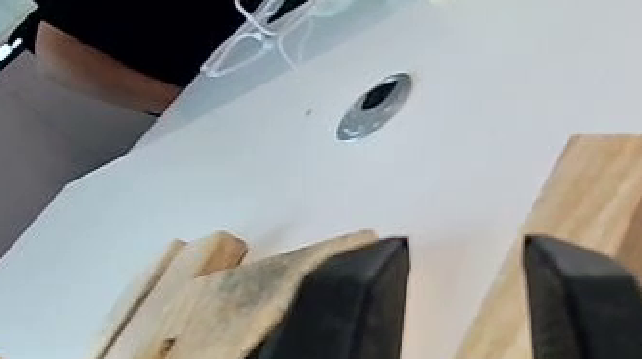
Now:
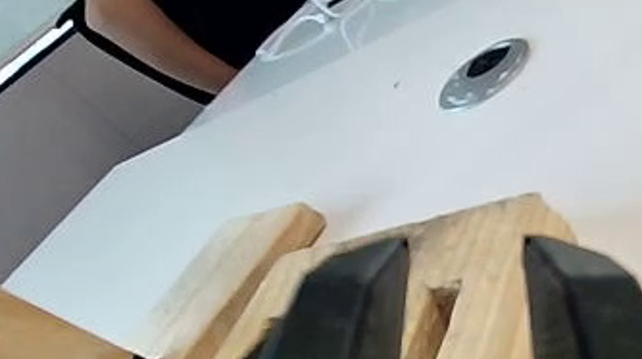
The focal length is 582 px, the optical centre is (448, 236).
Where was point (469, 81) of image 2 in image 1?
[363, 114]
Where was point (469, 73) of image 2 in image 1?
[364, 106]
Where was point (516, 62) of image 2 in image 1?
[399, 97]
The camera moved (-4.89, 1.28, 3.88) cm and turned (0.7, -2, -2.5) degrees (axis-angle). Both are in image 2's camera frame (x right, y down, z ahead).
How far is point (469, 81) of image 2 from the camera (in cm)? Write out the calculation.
Match in image 1: (363, 114)
Lens distortion: small
Corrected for the turn = (363, 114) rotated by (-0.7, 2, 2.5) degrees = (389, 119)
Disparity in x = 389 − 469 = -80 px
Pixels from centre = 389 − 448 = -59 px
Depth = (focal length × move right − pixels from centre × move ahead) / disparity = (582 × (-4.89) − (-59) × 3.88) / (-80) = (-2845.98 − (-228.92)) / (-80) = -2617.06 / (-80) = 32.7 cm
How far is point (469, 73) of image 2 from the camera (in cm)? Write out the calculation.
Match in image 1: (364, 106)
Lens distortion: small
Corrected for the turn = (364, 106) rotated by (-0.7, 2, 2.5) degrees = (390, 111)
Disparity in x = 390 − 469 = -79 px
Pixels from centre = 390 − 448 = -58 px
Depth = (focal length × move right − pixels from centre × move ahead) / disparity = (582 × (-4.89) − (-58) × 3.88) / (-79) = (-2845.98 − (-225.04)) / (-79) = -2620.94 / (-79) = 33.2 cm
